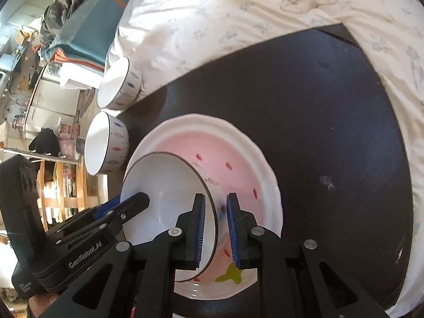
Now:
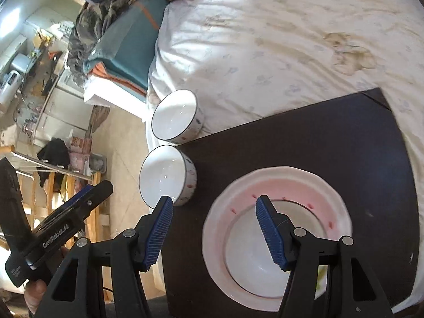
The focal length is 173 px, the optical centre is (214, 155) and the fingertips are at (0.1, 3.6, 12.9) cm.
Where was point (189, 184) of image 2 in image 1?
[115, 147]
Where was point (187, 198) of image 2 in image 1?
[118, 161]
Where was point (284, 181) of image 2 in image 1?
[200, 135]
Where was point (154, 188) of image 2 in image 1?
[98, 156]
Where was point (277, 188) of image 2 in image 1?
[190, 144]
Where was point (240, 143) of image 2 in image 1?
[167, 100]
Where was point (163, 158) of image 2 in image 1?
[105, 127]
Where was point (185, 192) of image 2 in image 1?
[111, 155]
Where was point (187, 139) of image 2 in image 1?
[125, 105]
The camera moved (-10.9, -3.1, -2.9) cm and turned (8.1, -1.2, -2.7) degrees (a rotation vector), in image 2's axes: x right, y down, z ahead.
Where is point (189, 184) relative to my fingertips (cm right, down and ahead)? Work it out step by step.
In image 1: (115, 147)
Lens distortion: too large to triangulate
Depth ~ 26.7 cm
Right of the camera ~ -3.9 cm
Down from the camera ~ 4.7 cm
From the fingertips = (right, down, depth) - fingertips = (-3.9, 4.7, 26.7) - (0.1, 3.6, 12.9) = (-4.0, 1.1, 13.8) cm
Is that point where the fingertips would close? no
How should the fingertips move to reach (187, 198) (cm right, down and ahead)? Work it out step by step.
In image 1: (118, 161)
Lens distortion: too large to triangulate
Depth ~ 27.8 cm
Right of the camera ~ -4.4 cm
Down from the camera ~ 7.1 cm
From the fingertips = (right, down, depth) - fingertips = (-4.4, 7.1, 27.8) - (0.1, 3.6, 12.9) = (-4.5, 3.5, 14.9) cm
Is that point where the fingertips would close? no
